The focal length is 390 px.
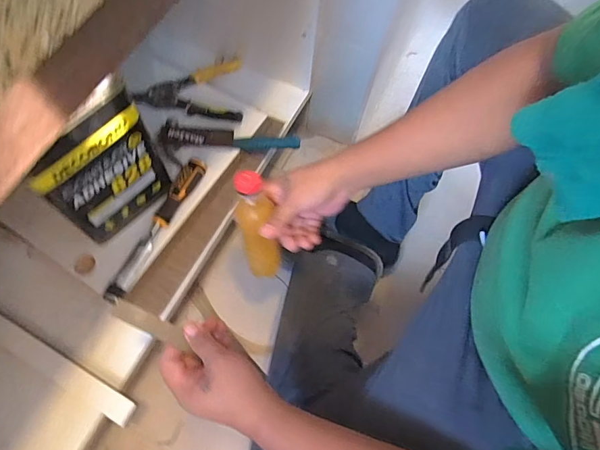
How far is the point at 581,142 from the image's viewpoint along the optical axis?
22.3 centimetres

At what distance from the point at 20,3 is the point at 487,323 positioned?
0.44 m

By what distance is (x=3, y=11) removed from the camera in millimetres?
175

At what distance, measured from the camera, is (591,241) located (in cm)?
26.1

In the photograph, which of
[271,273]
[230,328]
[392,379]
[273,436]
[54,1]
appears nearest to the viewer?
[54,1]

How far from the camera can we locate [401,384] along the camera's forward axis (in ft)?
1.41

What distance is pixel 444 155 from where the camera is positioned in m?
0.44

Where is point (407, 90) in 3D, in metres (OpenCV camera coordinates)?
(0.291, -0.370, 1.111)

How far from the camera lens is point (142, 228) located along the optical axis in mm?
620

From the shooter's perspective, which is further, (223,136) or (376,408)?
(223,136)

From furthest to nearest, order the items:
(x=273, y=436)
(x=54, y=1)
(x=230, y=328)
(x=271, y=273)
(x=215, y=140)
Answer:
(x=230, y=328) → (x=215, y=140) → (x=271, y=273) → (x=273, y=436) → (x=54, y=1)

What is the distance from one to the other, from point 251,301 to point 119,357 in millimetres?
273

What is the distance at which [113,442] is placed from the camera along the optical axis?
2.176 ft

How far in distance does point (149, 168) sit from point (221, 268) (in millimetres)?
280

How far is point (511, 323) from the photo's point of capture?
1.147ft

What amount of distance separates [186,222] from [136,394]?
0.34 m

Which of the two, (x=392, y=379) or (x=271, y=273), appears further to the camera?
(x=271, y=273)

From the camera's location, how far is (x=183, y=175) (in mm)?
662

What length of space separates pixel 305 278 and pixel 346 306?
0.08 m

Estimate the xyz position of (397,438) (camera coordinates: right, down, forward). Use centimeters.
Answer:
(9.9, 21.9, 41.6)

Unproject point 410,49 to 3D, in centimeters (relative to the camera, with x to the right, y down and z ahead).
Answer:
(27.8, -44.8, 103.5)

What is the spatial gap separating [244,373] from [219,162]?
404 millimetres

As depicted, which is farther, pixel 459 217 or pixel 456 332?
pixel 459 217
